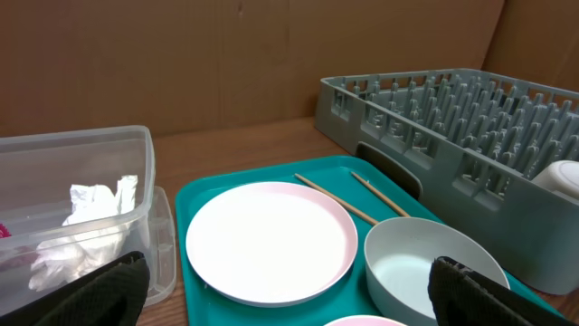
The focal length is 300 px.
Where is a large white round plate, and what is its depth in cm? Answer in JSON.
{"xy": [272, 240], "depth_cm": 33.7}
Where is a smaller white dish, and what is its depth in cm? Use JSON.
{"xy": [409, 241], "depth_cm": 31.5}
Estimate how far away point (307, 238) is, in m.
0.34
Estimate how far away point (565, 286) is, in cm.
29.3
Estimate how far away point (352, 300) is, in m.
0.28
